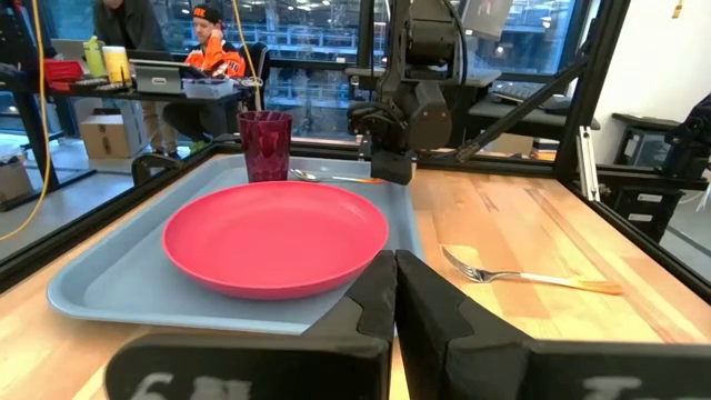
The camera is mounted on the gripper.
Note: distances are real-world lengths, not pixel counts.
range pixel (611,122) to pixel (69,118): 15.1 feet
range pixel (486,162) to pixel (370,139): 1.1 feet
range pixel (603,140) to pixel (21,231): 12.9 feet
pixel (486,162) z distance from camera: 2.6 feet
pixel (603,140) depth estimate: 9.1 feet
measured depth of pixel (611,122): 8.9 feet
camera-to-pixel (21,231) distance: 6.5 feet
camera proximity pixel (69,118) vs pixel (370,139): pixel (370,139)
